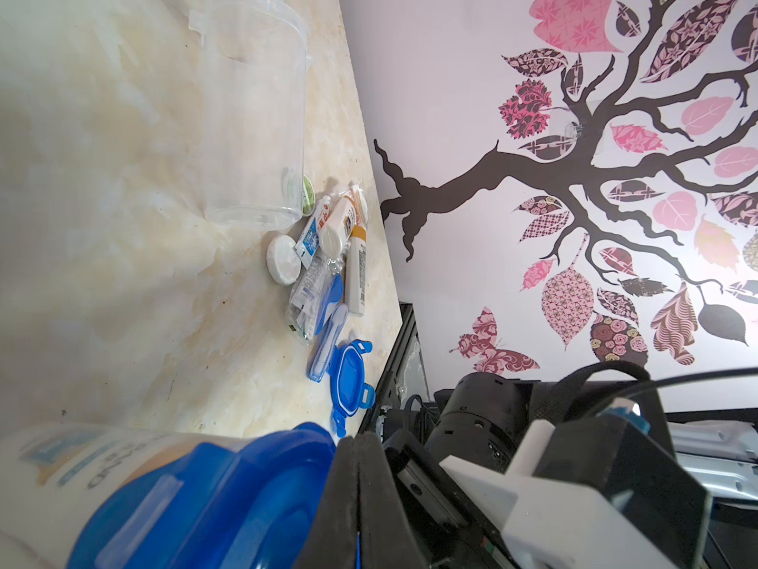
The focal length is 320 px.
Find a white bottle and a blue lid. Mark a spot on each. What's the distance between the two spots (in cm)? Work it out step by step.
White bottle: at (355, 282), depth ≈ 44.1 cm
Blue lid: at (352, 394), depth ≈ 44.0 cm
Offset in the image plane ≈ 14.4 cm
Depth offset = 44.1 - 44.0 = 0.1 cm
Total distance = sqrt(offset in the image plane^2 + depth offset^2) = sqrt(14.4^2 + 0.1^2) = 14.4 cm
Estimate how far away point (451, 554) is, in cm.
13.8
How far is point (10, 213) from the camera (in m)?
0.14
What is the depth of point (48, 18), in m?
0.16
